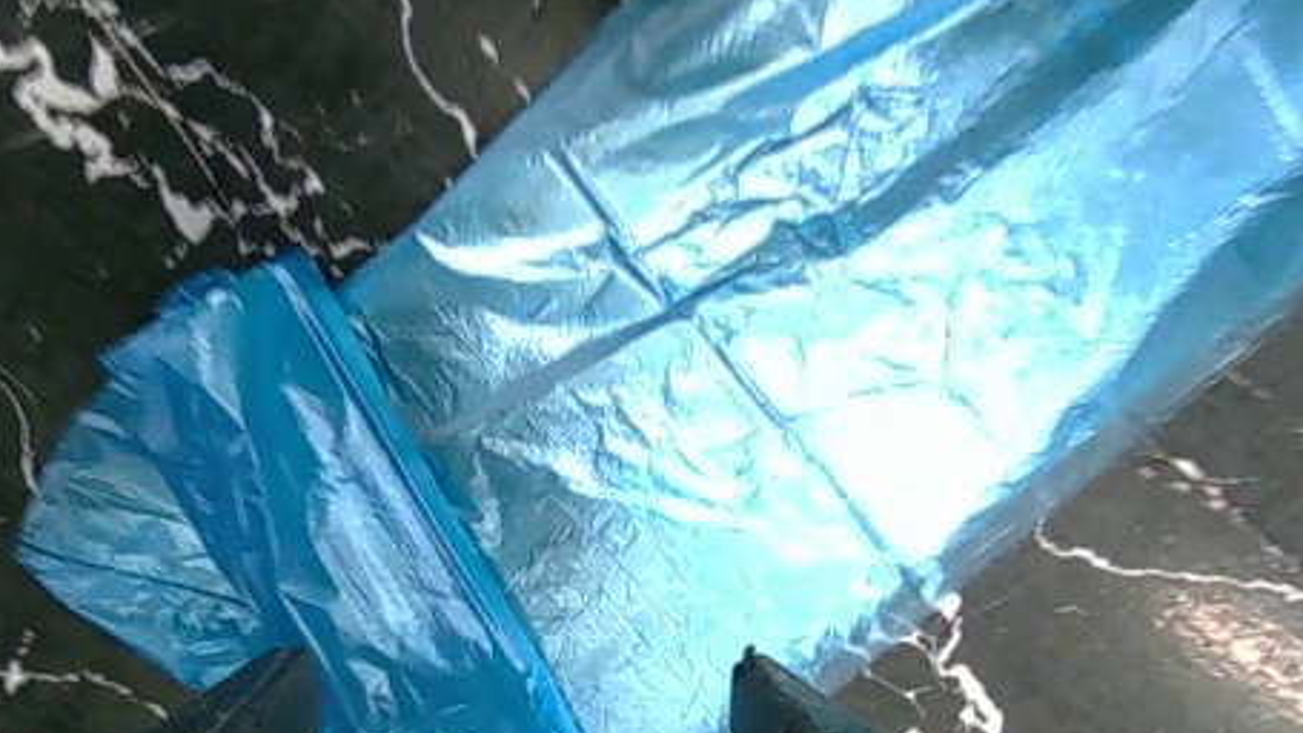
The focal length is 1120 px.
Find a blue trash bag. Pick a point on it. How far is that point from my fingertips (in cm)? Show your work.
Where the fingertips would meet: at (516, 676), depth ~ 14.9 cm
Blue trash bag: at (989, 127), depth ~ 17.7 cm
Forward = object depth - fingertip depth = 17.7 - 14.9 = 2.8 cm
Right of the fingertips ~ 7.5 cm
Down from the fingertips ~ -8.4 cm
Total distance = sqrt(forward**2 + right**2 + down**2) = sqrt(2.8**2 + 7.5**2 + (-8.4)**2) = 11.6 cm
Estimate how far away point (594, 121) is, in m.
0.171
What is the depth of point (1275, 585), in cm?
20.5
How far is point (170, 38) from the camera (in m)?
0.163
